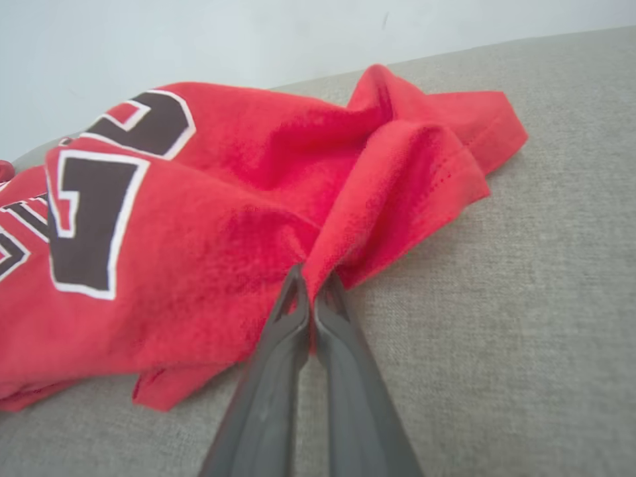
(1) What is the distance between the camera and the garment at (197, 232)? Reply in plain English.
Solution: Looks like 107 mm.
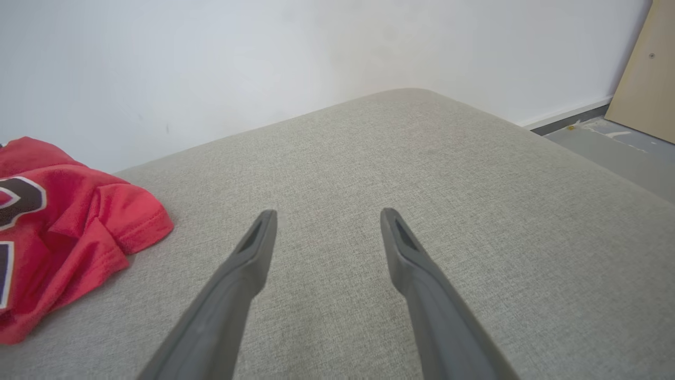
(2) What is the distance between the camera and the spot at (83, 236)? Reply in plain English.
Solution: Looks like 182 mm.
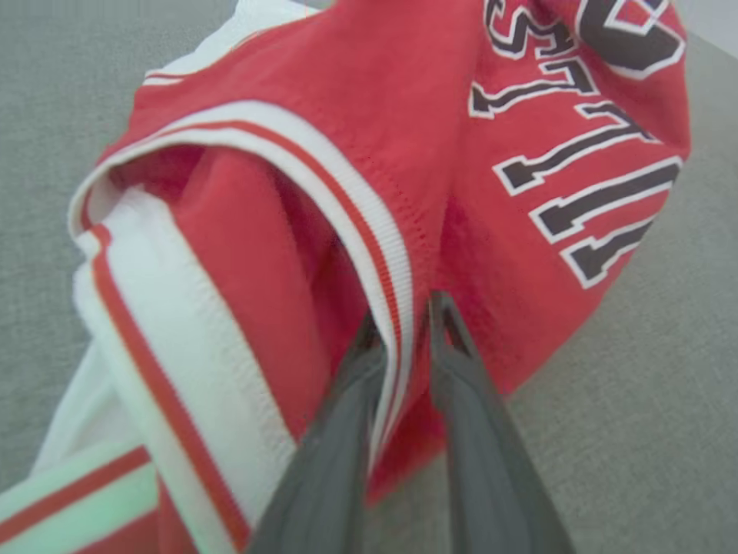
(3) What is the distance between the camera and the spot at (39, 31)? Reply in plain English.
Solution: Looks like 197 mm.
